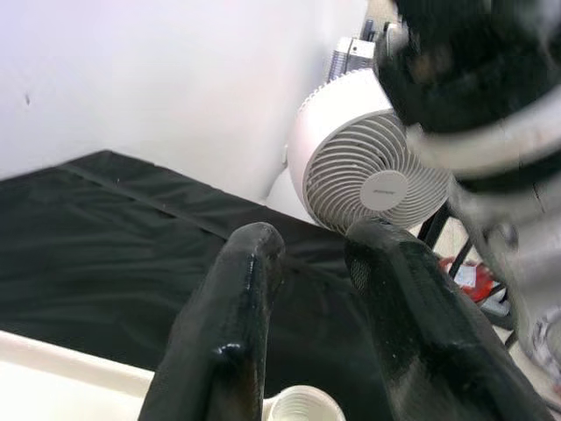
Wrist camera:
[request] What distance separates the white fan @ (372, 171) from the camera? Tell me briefly.
[reply] 514 millimeters.
[request] How far into the scene is the spot at pixel (96, 211), counting from the camera? Answer in a sentence.
[reply] The depth is 518 millimeters.
[request] If you measured straight from the white fan @ (372, 171) to the spot at pixel (96, 211) with a ruler, what would you get? Tell me briefly.
[reply] 404 millimeters or so.
[request] I'm trying to figure out if the spot at pixel (59, 210) or the spot at pixel (23, 355) is closer to the camera. Which? Answer in a sentence.
[reply] I'd say the spot at pixel (23, 355).
[request] how far away is the spot at pixel (46, 189) from the spot at pixel (512, 241)
Answer in a sentence.
[reply] That's roughly 606 millimeters.
[request] Estimate how far from the lens the spot at pixel (512, 241) is. Tell me briefly.
[reply] Maybe 145 millimeters.
[request] Estimate depth: the spot at pixel (164, 260). Answer in a sentence.
[reply] It's roughly 447 millimeters from the lens.
[request] Find the depth of the spot at pixel (359, 155). Answer in a sentence.
[reply] It's about 506 millimeters away.
